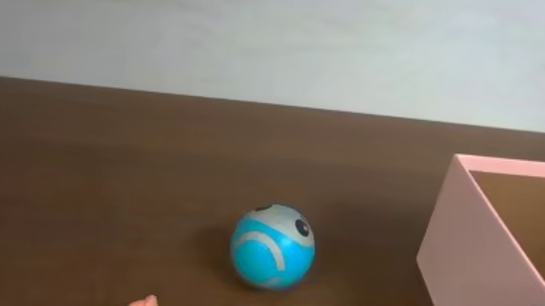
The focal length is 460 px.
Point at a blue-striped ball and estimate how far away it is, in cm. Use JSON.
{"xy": [271, 246], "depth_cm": 29.8}
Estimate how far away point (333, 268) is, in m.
0.36
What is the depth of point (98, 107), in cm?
54.0
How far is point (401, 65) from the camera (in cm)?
61.2
